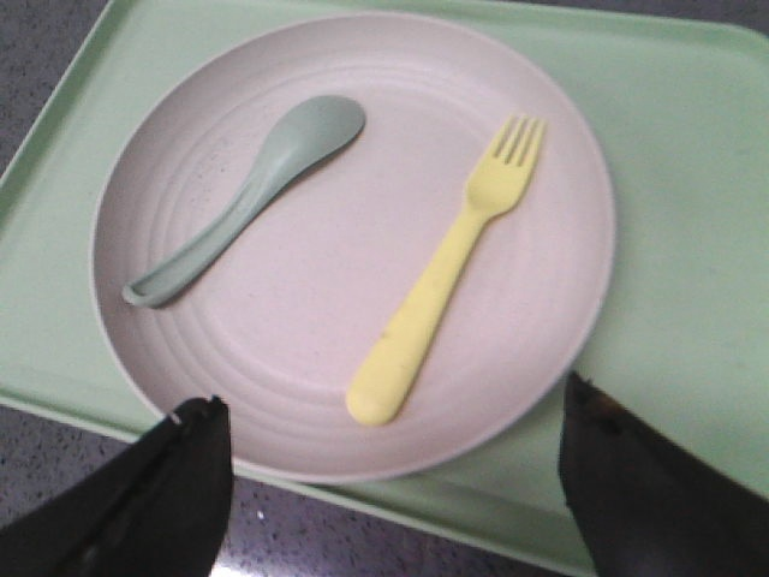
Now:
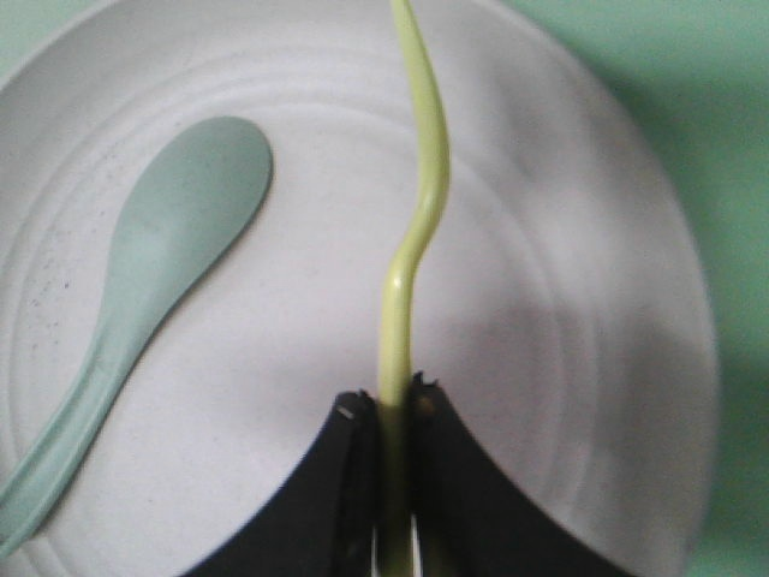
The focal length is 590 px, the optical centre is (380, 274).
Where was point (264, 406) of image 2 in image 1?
[337, 245]
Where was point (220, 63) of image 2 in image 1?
[344, 68]
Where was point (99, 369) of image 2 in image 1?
[235, 213]
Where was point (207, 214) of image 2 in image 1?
[325, 131]
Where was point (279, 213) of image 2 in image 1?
[363, 145]
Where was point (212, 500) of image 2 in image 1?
[292, 297]
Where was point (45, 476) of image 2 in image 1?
[185, 267]
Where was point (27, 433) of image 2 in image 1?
[178, 243]
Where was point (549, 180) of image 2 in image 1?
[521, 141]
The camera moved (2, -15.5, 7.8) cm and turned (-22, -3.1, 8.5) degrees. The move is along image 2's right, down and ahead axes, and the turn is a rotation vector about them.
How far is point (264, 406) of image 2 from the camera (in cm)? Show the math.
In image 1: (337, 245)
Lens distortion: small
Corrected for the turn = (337, 245) rotated by (22, 3.1, -8.5) degrees = (344, 8)
Disparity in y = 8 - 406 = -398 px
Pixels from centre = 8 - 274 = -266 px
Depth = (focal length * move down - pixels from centre * move ahead) / disparity = (590 * (-15.5) - (-266) * 7.8) / (-398) = (-9145 - (-2074.8)) / (-398) = -7070.2 / (-398) = 17.8 cm
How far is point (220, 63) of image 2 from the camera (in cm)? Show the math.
In image 1: (344, 68)
Lens distortion: small
Corrected for the turn = (344, 68) rotated by (22, 3.1, -8.5) degrees = (314, -233)
Disparity in y = -233 - 63 = -296 px
Pixels from centre = -233 - 274 = -507 px
Depth = (focal length * move down - pixels from centre * move ahead) / disparity = (590 * (-15.5) - (-507) * 7.8) / (-296) = (-9145 - (-3954.6)) / (-296) = -5190.4 / (-296) = 17.5 cm
